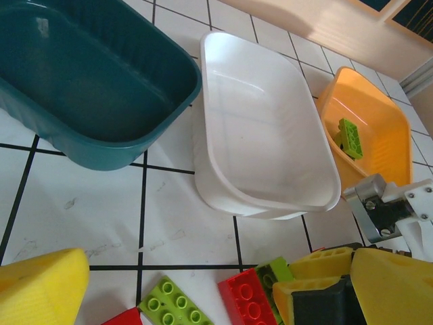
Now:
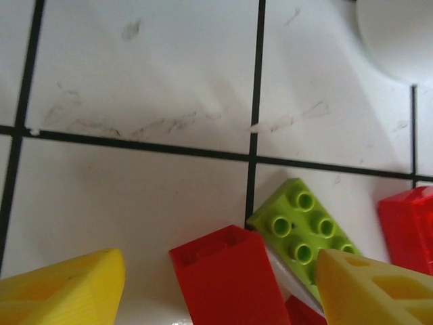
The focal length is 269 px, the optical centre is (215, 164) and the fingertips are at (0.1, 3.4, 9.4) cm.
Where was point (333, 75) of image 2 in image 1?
[186, 214]
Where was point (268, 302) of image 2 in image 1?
out of view
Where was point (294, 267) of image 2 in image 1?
out of view
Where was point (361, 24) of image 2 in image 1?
[196, 186]
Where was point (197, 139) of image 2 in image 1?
[106, 259]
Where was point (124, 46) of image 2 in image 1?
[65, 212]
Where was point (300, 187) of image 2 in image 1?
[166, 280]
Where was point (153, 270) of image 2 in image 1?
out of view
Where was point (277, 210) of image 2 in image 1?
[152, 295]
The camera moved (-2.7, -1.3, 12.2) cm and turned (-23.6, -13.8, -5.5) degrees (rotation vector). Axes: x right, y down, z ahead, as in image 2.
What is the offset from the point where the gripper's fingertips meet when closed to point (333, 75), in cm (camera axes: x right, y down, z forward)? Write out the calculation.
Match in image 1: (186, 214)
Lens distortion: small
With the camera's turn undone = (186, 214) rotated by (23.6, 13.8, 5.5) degrees = (253, 101)
Parallax in x = 253 - 333 = -80 px
Pixels from centre = 253 - 215 = 38 px
Depth = (focal length × move right - pixels from centre × move ahead) / parallax = (269 × (-2.7) - 38 × 12.2) / (-80) = (-726.3 - 463.6) / (-80) = -1189.9 / (-80) = 14.9 cm
Right of the camera = (x - centre x) × depth / focal length = (333 - 215) × 14.9 / 269 = 6.5 cm
Down from the camera = (y - centre y) × depth / focal length = (75 - 164) × 14.9 / 269 = -4.9 cm
Offset = (right, down, depth) - fingertips = (6.5, -4.9, 14.9) - (0.1, 3.4, 9.4) = (6.4, -8.3, 5.5) cm
Between the fingers? no
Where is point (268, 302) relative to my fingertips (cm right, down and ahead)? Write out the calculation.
Match in image 1: out of view, so can't triangulate
Depth ≈ 9.1 cm
Right of the camera = (x - centre x) × depth / focal length = (268 - 215) × 9.1 / 269 = 1.8 cm
Down from the camera = (y - centre y) × depth / focal length = (302 - 164) × 9.1 / 269 = 4.7 cm
Offset = (right, down, depth) - fingertips = (1.8, 4.7, 9.1) - (0.1, 3.4, 9.4) = (1.7, 1.3, -0.3) cm
Between the fingers? maybe
